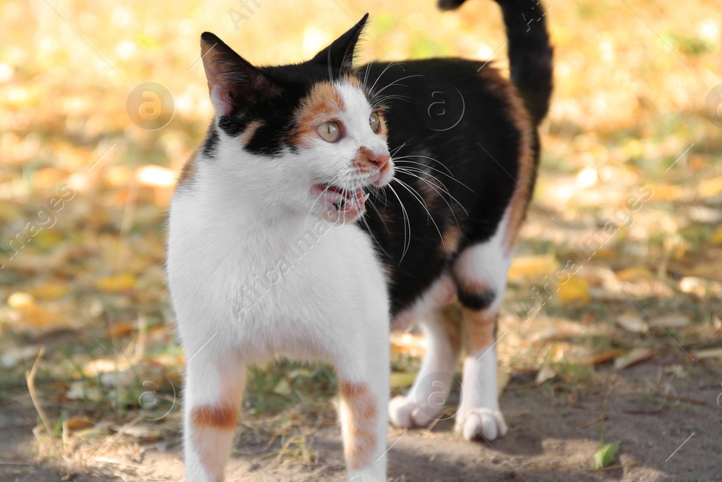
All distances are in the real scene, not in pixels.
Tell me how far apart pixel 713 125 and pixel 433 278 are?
10.7 ft

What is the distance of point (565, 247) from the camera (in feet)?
14.3

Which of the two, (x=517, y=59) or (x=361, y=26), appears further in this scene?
(x=517, y=59)

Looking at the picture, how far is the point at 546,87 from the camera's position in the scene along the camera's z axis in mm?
3311

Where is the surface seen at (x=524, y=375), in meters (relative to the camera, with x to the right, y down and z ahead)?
(0.57, 0.47, 3.35)

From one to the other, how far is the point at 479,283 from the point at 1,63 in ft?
15.8

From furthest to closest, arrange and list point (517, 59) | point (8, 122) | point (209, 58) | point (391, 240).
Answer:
1. point (8, 122)
2. point (517, 59)
3. point (391, 240)
4. point (209, 58)

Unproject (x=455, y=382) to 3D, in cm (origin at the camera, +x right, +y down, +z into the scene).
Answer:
(33, 50, 337)

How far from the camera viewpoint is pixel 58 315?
12.8ft

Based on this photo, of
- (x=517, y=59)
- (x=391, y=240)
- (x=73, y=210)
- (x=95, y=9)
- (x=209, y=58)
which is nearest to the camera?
(x=209, y=58)

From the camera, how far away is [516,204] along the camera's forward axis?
10.2ft

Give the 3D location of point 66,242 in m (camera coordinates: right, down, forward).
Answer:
(-1.49, 0.01, 4.74)

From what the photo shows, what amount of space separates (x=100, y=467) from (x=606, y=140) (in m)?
3.76

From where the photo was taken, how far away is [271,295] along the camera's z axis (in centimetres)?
232

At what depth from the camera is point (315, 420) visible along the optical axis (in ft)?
10.1

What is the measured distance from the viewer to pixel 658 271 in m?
4.01

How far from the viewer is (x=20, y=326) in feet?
12.6

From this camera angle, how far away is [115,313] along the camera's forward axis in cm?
399

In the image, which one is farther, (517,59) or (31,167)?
(31,167)

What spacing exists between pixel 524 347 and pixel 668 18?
145 inches

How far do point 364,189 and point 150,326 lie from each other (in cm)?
182

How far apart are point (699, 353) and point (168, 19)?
5.04m
